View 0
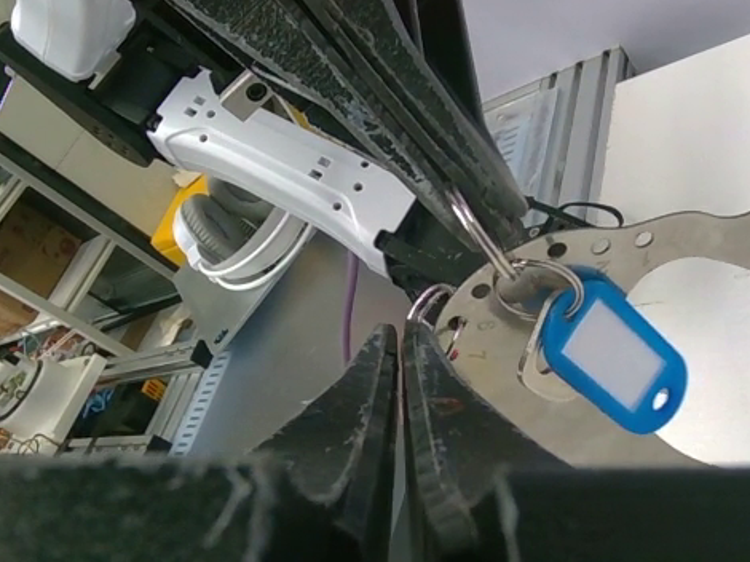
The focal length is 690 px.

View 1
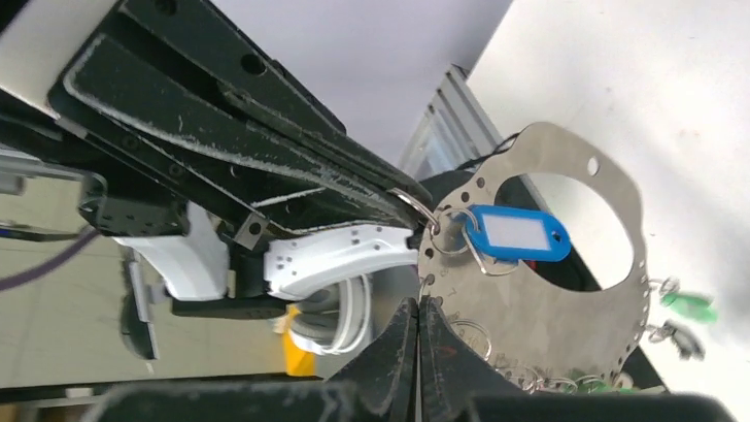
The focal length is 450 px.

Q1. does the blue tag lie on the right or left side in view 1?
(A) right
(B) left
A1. (A)

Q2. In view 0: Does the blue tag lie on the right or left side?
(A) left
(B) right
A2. (B)

